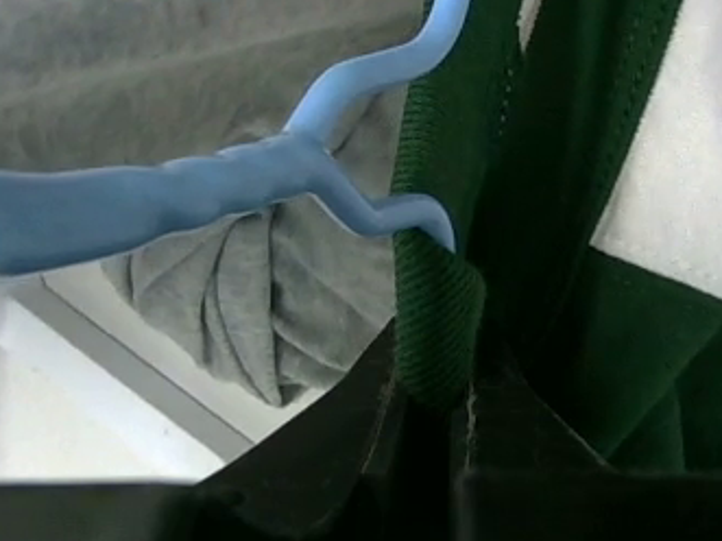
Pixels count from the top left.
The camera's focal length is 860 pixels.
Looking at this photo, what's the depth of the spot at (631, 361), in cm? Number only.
16.1
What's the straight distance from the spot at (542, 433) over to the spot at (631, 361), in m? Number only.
0.078
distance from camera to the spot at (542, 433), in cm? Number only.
9.1
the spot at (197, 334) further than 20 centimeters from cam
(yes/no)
Yes
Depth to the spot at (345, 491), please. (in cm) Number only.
7.6
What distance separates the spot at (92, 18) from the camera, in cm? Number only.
14.5
